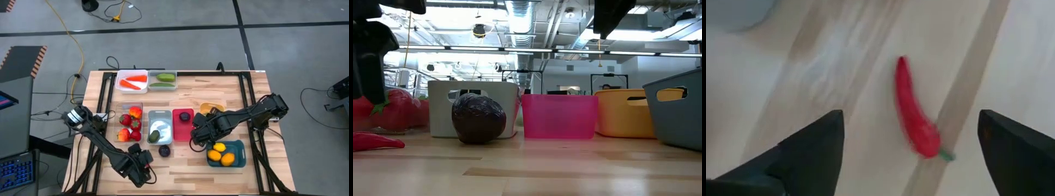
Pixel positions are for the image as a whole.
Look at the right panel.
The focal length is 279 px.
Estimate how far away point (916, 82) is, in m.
0.15
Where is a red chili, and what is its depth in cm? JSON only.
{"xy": [915, 112], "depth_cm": 14.6}
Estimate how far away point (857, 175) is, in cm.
15.4
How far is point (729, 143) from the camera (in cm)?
15.6
